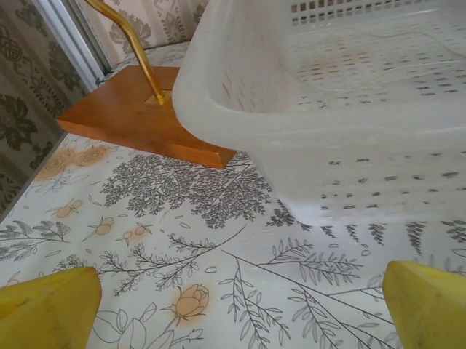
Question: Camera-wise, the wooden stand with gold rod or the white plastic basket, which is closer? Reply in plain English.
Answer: The closer one is the white plastic basket.

